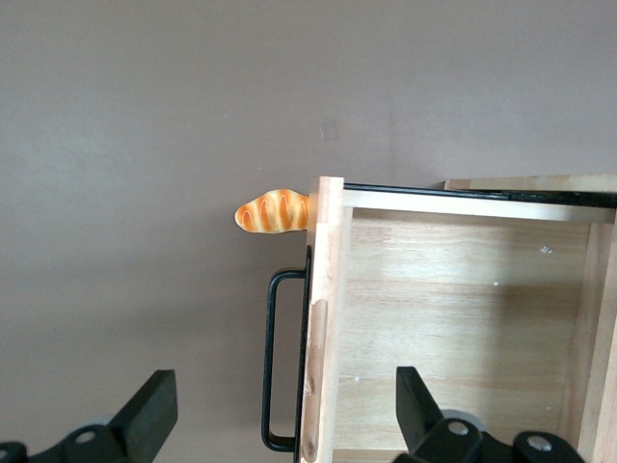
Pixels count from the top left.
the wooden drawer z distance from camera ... 38.3 cm
